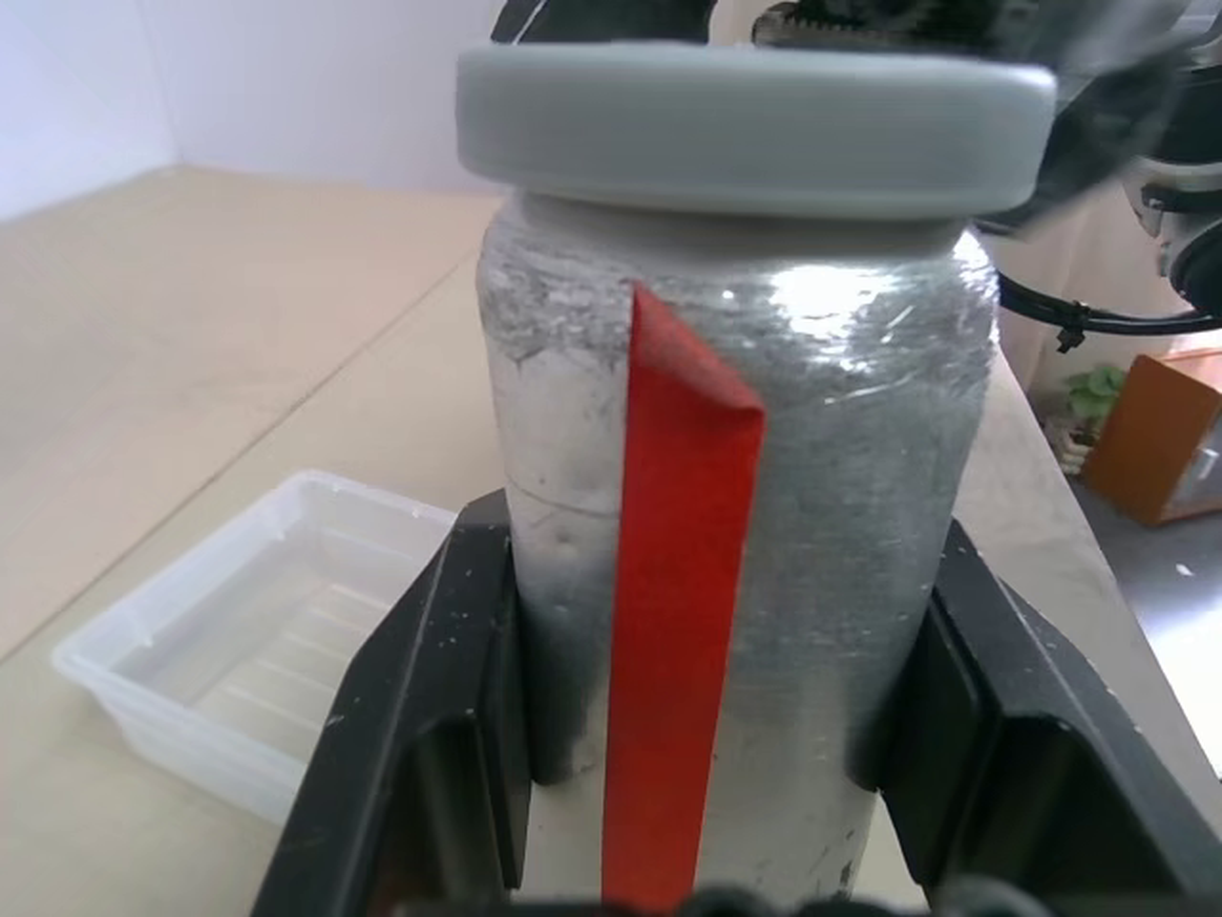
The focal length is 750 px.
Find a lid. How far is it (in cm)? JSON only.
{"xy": [760, 132], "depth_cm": 5.2}
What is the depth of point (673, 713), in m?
0.06
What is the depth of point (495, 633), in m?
0.07
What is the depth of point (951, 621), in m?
0.07
